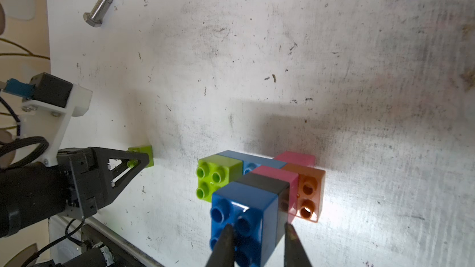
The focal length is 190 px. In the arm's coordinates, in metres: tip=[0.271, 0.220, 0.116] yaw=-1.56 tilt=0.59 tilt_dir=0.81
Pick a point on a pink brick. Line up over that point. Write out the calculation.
Pink brick: at (304, 159)
Where the gripper would land: (261, 237)
Error right in the picture ≈ -0.002 m
Error up in the picture ≈ 0.018 m
Picture right, in the arm's axes = (cos(yaw), sin(yaw)) = (cos(-1.56), sin(-1.56)) = (0.011, -1.000)
Picture up, in the arm's axes = (-sin(yaw), cos(yaw)) = (1.000, 0.011)
Move = error right × picture right + error up × picture up = -0.002 × (0.011, -1.000) + 0.018 × (1.000, 0.011) = (0.018, 0.002) m
Goal = tip + move = (0.271, 0.220) + (0.018, 0.002) = (0.289, 0.222) m
Distance to move = √(0.018² + 0.002²) = 0.018 m
Lined up already (within 0.02 m)? 0.018 < 0.02, so yes
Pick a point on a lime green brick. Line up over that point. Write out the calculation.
Lime green brick: at (220, 169)
Where the gripper would land: (261, 237)
Error right in the picture ≈ -0.062 m
Error up in the picture ≈ 0.014 m
Picture right, in the arm's axes = (cos(yaw), sin(yaw)) = (cos(-1.56), sin(-1.56)) = (0.011, -1.000)
Picture up, in the arm's axes = (-sin(yaw), cos(yaw)) = (1.000, 0.011)
Move = error right × picture right + error up × picture up = -0.062 × (0.011, -1.000) + 0.014 × (1.000, 0.011) = (0.013, 0.062) m
Goal = tip + move = (0.271, 0.220) + (0.013, 0.062) = (0.284, 0.282) m
Distance to move = √(0.013² + 0.062²) = 0.063 m
Lined up already (within 0.02 m)? 0.063 ≥ 0.02, so no
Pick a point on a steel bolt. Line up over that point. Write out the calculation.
Steel bolt: at (94, 16)
Where the gripper would land: (261, 237)
Error right in the picture ≈ -0.375 m
Error up in the picture ≈ 0.214 m
Picture right, in the arm's axes = (cos(yaw), sin(yaw)) = (cos(-1.56), sin(-1.56)) = (0.011, -1.000)
Picture up, in the arm's axes = (-sin(yaw), cos(yaw)) = (1.000, 0.011)
Move = error right × picture right + error up × picture up = -0.375 × (0.011, -1.000) + 0.214 × (1.000, 0.011) = (0.210, 0.377) m
Goal = tip + move = (0.271, 0.220) + (0.210, 0.377) = (0.481, 0.597) m
Distance to move = √(0.210² + 0.377²) = 0.432 m
Lined up already (within 0.02 m)? 0.432 ≥ 0.02, so no
